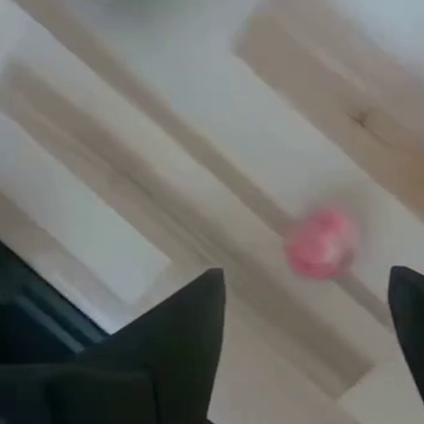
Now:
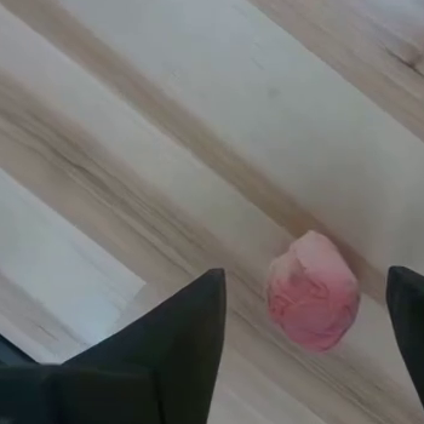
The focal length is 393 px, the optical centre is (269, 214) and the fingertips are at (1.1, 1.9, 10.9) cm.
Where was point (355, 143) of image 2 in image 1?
[322, 172]
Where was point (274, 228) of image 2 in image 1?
[267, 231]
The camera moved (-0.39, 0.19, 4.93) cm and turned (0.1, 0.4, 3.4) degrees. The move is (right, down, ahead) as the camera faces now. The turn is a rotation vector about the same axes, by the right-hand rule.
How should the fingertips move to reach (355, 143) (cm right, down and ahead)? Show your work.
Same point in image 1: (322, 172)
Lens distortion: small
With the camera's turn undone = (322, 172) rotated by (-0.1, -0.4, -3.4) degrees = (317, 170)
Parallax in x = 317 - 355 = -38 px
Pixels from centre = 317 - 269 = 48 px
Depth = (focal length * move right - pixels from centre * move ahead) / parallax = (393 * (-0.39) - 48 * 4.93) / (-38) = (-153.27 - 236.64) / (-38) = -389.91 / (-38) = 10.3 cm
Right of the camera = (x - centre x) * depth / focal length = (355 - 269) * 10.3 / 393 = 2.3 cm
Down from the camera = (y - centre y) * depth / focal length = (143 - 214) * 10.3 / 393 = -1.9 cm
Offset = (right, down, depth) - fingertips = (2.3, -1.9, 10.3) - (1.1, 1.9, 10.9) = (1.2, -3.8, -0.6) cm
Between the fingers? no
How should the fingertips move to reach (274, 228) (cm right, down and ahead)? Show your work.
Same point in image 1: (267, 231)
Lens distortion: small
With the camera's turn undone = (267, 231) rotated by (-0.1, -0.4, -3.4) degrees = (265, 232)
Parallax in x = 265 - 274 = -9 px, too small to triangulate
Depth by eye ~ 11.6 cm
Right of the camera = (x - centre x) * depth / focal length = (274 - 269) * 11.6 / 393 = 0.1 cm
Down from the camera = (y - centre y) * depth / focal length = (228 - 214) * 11.6 / 393 = 0.4 cm
Offset = (right, down, depth) - fingertips = (0.1, 0.4, 11.6) - (1.1, 1.9, 10.9) = (-1.0, -1.5, 0.7) cm
Between the fingers? maybe
